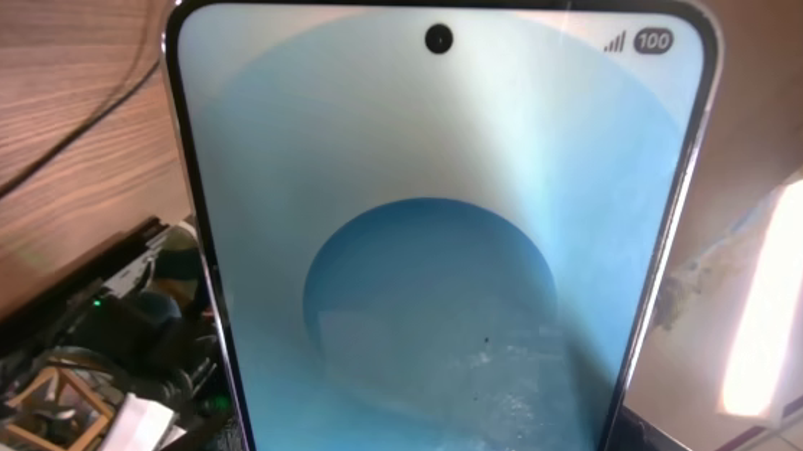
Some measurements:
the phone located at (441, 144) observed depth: 6.7 cm
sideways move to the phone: right: 0.3 cm
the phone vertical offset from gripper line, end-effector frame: up: 5.8 cm
